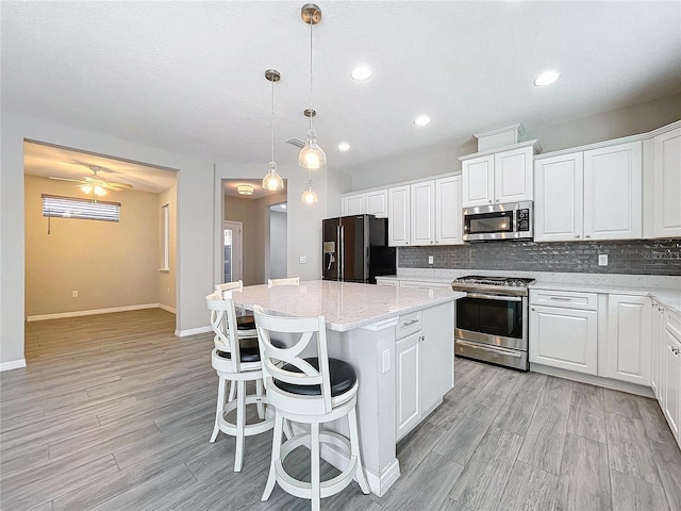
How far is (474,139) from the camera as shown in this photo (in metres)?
3.85

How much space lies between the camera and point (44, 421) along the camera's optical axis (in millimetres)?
2188

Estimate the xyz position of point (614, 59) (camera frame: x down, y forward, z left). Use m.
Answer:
(-1.52, 2.24, -2.12)

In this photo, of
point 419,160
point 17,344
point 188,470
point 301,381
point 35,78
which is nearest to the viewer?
point 301,381

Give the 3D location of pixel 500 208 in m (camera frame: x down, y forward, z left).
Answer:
(-0.56, 3.41, -1.88)

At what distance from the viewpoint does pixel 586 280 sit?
10.4ft

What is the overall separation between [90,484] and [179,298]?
10.6 feet

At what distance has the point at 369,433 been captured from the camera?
1537 mm

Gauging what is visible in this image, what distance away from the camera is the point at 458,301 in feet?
11.6

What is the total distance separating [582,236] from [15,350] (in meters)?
6.25

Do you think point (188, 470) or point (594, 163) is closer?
point (188, 470)

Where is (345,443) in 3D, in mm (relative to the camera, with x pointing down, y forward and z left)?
(1033, 1597, -26)

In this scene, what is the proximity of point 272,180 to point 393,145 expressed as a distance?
219 cm

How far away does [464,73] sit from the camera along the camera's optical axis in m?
2.44

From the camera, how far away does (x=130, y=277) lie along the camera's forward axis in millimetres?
6707

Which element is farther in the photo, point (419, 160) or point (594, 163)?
point (419, 160)

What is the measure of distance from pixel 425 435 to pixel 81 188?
294 inches

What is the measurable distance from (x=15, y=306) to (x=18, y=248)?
653mm

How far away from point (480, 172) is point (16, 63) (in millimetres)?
4527

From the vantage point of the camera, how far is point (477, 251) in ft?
13.1

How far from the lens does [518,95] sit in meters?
2.76

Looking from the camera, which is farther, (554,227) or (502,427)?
(554,227)

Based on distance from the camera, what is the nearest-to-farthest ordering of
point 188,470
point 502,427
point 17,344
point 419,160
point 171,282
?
1. point 188,470
2. point 502,427
3. point 17,344
4. point 419,160
5. point 171,282
